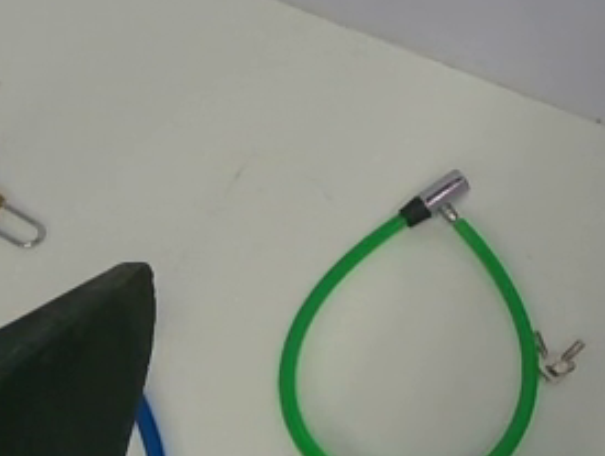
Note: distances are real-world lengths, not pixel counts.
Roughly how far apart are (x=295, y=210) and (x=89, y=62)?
0.240 meters

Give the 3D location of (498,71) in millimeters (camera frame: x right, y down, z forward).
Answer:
(176, -140, 753)

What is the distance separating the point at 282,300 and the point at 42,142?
248mm

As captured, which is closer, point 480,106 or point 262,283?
point 262,283

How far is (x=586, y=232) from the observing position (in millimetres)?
686

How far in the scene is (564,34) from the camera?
2.234 feet

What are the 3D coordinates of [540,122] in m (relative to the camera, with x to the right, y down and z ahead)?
(0.211, -0.094, 0.744)

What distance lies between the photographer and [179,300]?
2.174 ft

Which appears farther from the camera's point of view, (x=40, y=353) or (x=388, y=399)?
(x=388, y=399)

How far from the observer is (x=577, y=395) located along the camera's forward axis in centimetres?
61.7

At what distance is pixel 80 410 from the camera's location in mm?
120

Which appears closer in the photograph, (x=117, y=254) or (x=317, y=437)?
(x=317, y=437)

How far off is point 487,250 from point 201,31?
0.336 metres

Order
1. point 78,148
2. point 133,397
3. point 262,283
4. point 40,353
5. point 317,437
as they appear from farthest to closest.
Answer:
1. point 78,148
2. point 262,283
3. point 317,437
4. point 133,397
5. point 40,353

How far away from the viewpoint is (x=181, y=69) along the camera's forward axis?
0.779 meters

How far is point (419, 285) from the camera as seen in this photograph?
26.20 inches

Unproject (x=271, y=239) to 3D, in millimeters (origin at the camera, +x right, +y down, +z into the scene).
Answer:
(-23, 8, 689)

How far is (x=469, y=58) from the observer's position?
757mm

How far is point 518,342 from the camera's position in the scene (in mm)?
639

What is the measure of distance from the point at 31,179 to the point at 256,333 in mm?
229

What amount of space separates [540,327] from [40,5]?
537 mm

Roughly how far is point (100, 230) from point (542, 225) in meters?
0.352

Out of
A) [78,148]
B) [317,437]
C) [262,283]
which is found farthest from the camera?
[78,148]
